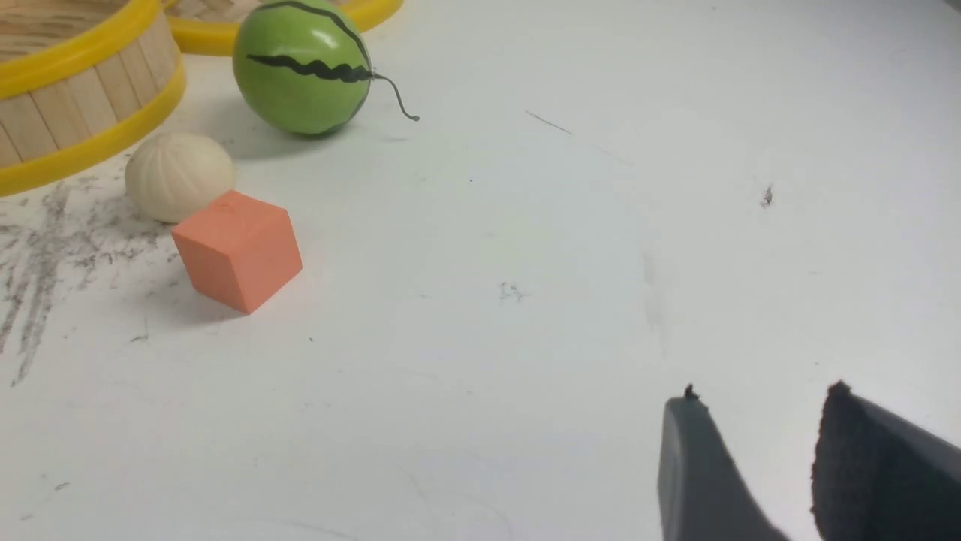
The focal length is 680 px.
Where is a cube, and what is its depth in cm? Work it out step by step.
Pixel: (235, 241)
Opposite edges: (192, 283), (290, 219)
Span in pixels = sqrt((290 - 192)^2 + (283 - 219)^2) = 117 px
Real span ≈ 5.3 cm
Depth = focal length * real span / span in pixels = 680 * 5.3 / 117 = 30.8 cm
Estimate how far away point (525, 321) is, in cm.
29.0
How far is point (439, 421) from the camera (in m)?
0.26
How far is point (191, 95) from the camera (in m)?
0.45
